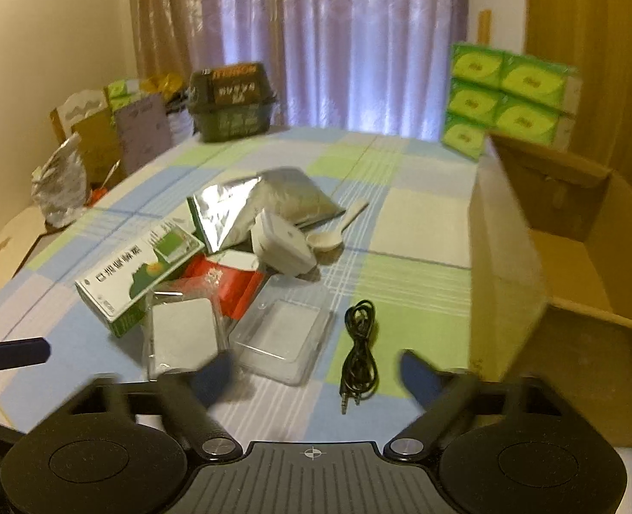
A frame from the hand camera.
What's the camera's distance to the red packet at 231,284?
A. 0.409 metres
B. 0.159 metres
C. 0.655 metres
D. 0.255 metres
D
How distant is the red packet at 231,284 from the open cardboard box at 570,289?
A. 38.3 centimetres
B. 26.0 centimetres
A
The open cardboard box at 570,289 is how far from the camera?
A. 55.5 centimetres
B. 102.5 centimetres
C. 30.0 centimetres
C
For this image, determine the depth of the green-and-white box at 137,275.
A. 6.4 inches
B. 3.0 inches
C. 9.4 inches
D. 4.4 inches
C
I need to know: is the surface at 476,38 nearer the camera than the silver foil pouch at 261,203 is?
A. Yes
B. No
B
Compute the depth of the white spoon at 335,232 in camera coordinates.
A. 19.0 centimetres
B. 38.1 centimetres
B
